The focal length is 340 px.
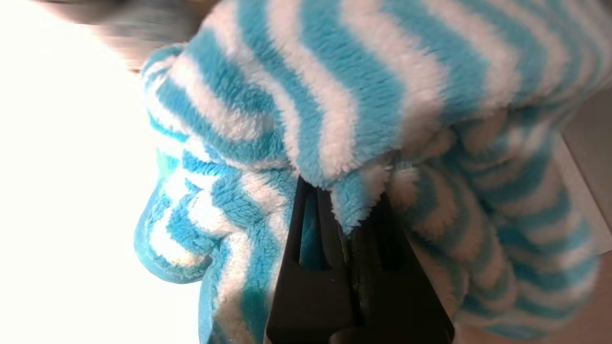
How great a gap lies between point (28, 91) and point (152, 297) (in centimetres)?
21.3

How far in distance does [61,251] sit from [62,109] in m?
0.121

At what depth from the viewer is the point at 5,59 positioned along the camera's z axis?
30.7 cm

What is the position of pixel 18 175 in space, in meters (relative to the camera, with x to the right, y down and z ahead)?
(-0.242, 0.003, 0.286)

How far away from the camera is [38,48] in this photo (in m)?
0.307

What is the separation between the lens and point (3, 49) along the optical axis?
1.015ft

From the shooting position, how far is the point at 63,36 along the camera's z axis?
307 mm

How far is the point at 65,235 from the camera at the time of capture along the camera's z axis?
27.3cm

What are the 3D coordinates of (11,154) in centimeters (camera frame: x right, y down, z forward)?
(-25.1, -1.5, 29.0)

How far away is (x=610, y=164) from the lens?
21.6cm

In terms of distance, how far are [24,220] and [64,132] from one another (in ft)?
0.258

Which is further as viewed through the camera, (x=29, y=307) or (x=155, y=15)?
(x=29, y=307)

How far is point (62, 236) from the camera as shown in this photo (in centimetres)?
27.3

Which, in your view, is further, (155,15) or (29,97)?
(29,97)

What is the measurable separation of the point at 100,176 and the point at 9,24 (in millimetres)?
174

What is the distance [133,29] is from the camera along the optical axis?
20.7cm

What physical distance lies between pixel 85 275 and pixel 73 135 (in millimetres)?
117

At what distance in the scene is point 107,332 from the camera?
257mm

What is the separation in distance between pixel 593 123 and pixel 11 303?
1.458ft

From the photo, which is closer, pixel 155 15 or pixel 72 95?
pixel 155 15

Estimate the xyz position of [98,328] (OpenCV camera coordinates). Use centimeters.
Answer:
(-16.0, 12.1, 25.8)
